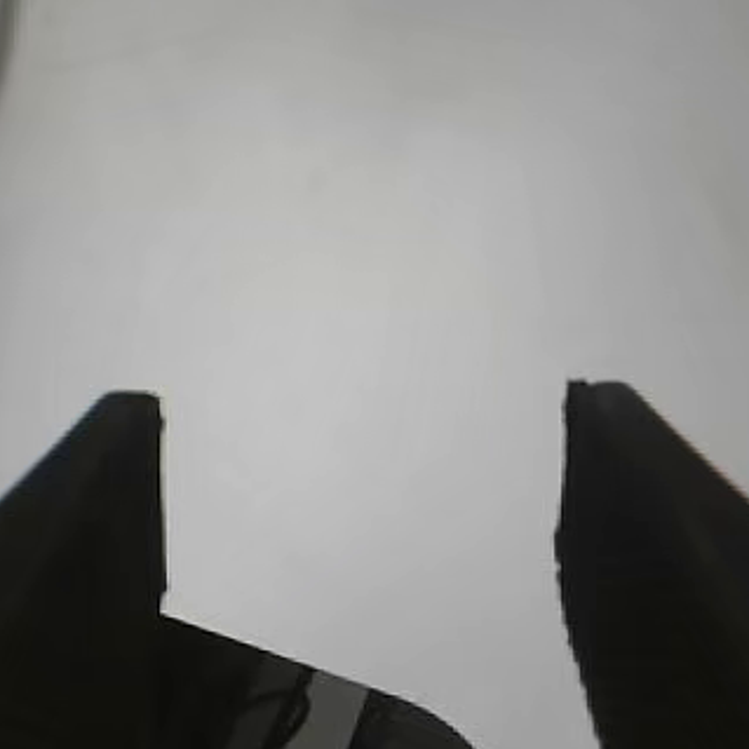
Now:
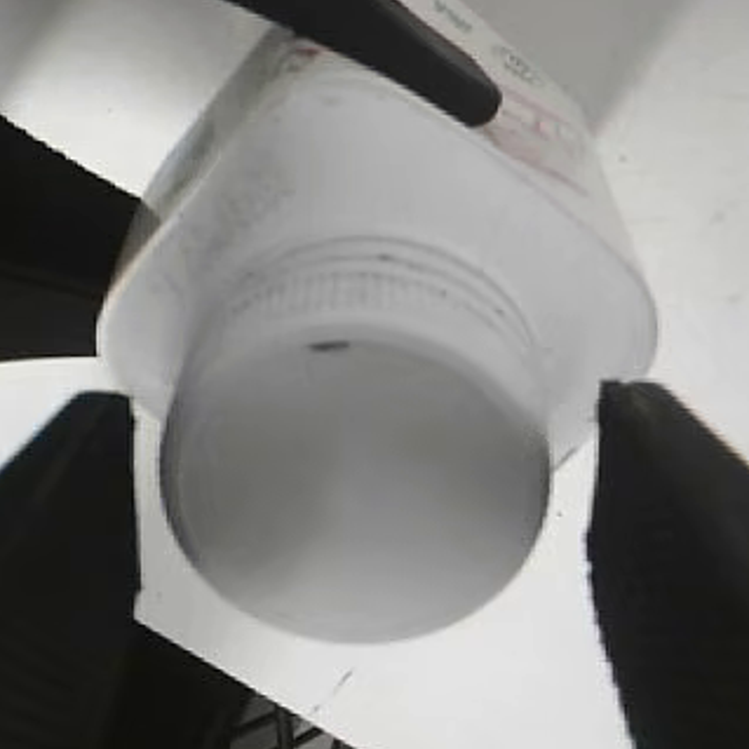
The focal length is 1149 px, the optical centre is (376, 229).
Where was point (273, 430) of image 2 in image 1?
out of view
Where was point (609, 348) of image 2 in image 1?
out of view
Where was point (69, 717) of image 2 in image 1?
on the gripper
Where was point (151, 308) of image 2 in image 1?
out of view
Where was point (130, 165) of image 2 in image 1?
out of view
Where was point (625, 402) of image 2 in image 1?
on the gripper
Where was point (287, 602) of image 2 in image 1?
out of view
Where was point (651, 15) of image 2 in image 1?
out of view
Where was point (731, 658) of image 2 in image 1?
on the gripper
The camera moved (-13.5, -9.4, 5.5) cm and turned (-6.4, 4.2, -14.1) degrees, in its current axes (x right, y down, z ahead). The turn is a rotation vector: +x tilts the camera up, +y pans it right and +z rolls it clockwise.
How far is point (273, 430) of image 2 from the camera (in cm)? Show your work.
Same point in image 1: out of view, so can't triangulate
Estimated depth ≈ 11.1 cm
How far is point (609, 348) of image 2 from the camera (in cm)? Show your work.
Same point in image 1: out of view, so can't triangulate
Estimated depth ≈ 13.4 cm
